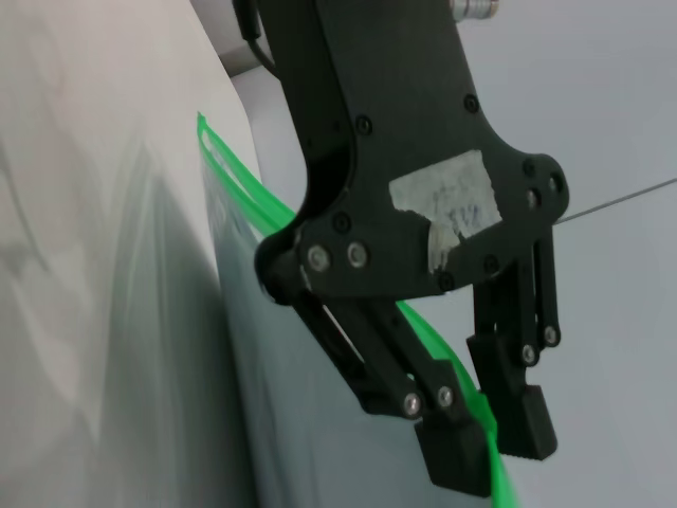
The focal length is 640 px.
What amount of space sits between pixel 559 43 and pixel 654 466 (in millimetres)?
427

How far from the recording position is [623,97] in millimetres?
620

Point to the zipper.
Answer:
[238, 175]

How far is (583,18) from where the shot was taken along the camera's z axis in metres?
0.68

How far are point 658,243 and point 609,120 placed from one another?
0.458 feet

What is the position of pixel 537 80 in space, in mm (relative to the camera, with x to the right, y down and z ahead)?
(196, -178, 657)

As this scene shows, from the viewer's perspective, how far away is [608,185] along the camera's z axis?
57.8 centimetres

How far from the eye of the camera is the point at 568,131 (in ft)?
2.02

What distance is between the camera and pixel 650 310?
516 millimetres

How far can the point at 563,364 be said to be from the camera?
51.2 centimetres

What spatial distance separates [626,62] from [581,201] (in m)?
0.17

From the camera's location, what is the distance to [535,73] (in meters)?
0.66

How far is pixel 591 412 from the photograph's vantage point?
19.29 inches

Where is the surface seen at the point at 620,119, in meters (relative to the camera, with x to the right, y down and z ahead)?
(0.259, -0.129, 0.609)

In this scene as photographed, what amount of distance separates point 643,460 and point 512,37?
446 mm
